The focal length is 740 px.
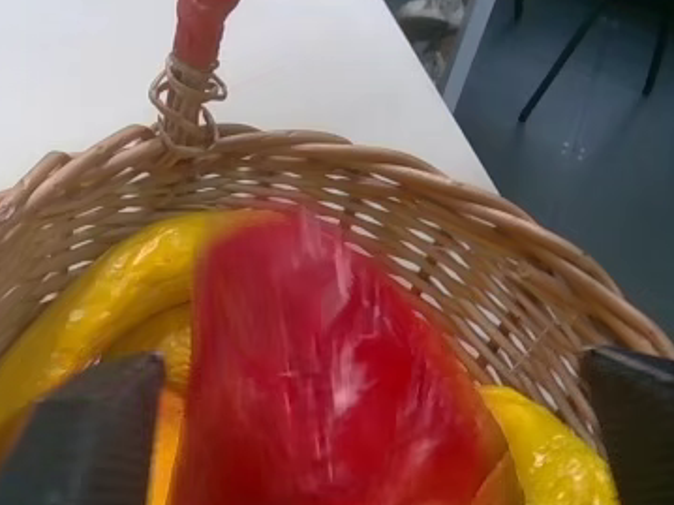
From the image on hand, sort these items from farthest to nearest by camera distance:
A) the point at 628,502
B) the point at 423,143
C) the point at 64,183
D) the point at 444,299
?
the point at 423,143, the point at 444,299, the point at 64,183, the point at 628,502

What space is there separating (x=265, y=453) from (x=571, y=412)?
6.10 inches

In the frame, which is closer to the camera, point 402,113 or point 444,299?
point 444,299

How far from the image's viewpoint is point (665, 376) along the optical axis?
86 millimetres

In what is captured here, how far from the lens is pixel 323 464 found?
0.307 feet

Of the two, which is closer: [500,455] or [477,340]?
[500,455]

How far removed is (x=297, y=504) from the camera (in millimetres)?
92

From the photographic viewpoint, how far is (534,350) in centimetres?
23.7

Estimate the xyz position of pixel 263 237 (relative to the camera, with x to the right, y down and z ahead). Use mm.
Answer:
(-12, -2, 123)

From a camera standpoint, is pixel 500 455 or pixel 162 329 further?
pixel 162 329

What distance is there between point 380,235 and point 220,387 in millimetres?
149

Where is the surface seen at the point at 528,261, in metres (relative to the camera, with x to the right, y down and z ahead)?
(0.059, 0.003, 0.236)

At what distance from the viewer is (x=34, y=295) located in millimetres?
195

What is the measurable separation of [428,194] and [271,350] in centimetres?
14.1

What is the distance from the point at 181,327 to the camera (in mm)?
218

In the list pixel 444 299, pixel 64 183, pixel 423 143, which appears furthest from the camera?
pixel 423 143

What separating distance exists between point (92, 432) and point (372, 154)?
17.7 centimetres

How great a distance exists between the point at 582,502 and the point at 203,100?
5.41 inches

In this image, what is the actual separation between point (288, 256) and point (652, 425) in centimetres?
5.7

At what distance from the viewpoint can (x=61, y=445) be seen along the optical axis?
0.069 meters

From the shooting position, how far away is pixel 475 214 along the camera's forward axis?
23.5cm

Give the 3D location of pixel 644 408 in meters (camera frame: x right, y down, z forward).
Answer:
(0.036, 0.018, 0.088)

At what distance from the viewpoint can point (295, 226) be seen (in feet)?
0.407
